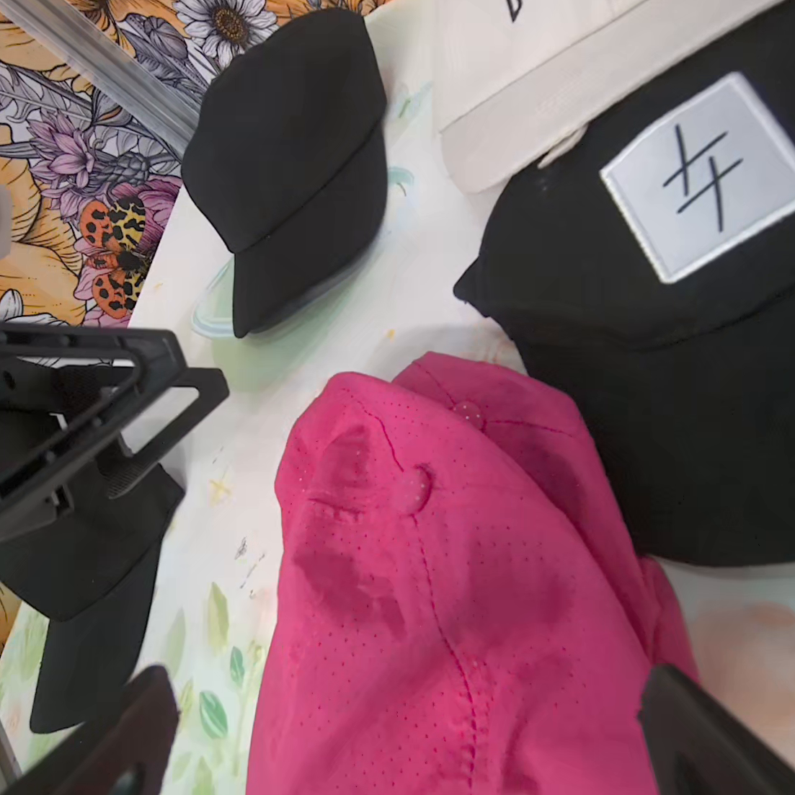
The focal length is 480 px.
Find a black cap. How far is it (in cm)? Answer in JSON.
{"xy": [283, 171], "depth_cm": 38.6}
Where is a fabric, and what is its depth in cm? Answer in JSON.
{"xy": [475, 628], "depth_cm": 13.8}
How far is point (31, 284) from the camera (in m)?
0.56
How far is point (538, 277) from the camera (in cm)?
19.9
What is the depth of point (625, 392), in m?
0.18
